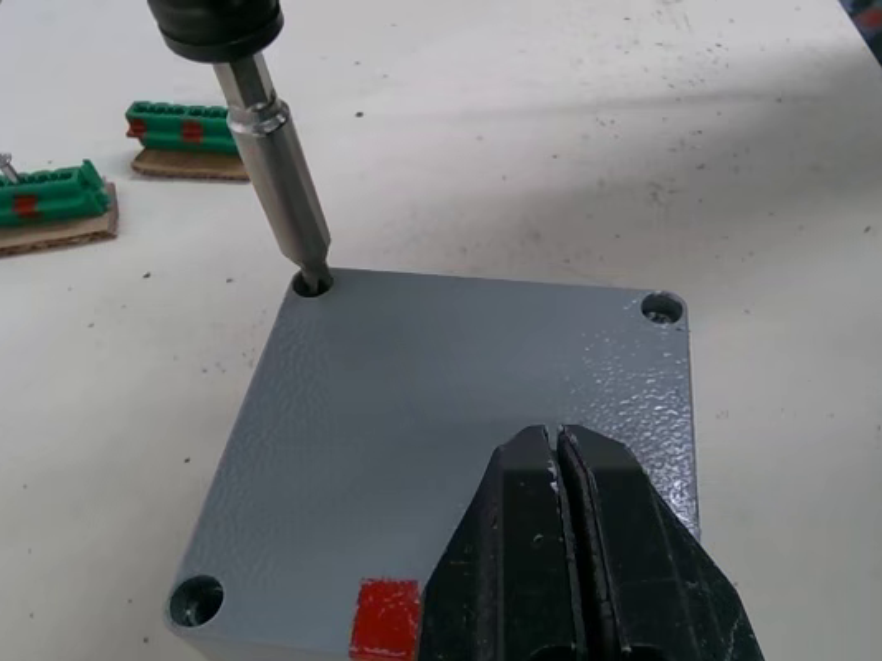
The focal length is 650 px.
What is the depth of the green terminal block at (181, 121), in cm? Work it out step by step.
Real span ~ 1.5 cm
Edge pixels: (180, 149), (183, 106)
Span in the image = sqrt((183 - 180)**2 + (149 - 106)**2) = 43 px
Depth = focal length * real span / span in the image = 650 * 1.5 / 43 = 22.7 cm
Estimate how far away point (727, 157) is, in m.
0.226
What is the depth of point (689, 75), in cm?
25.6
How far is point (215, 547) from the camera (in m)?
0.095
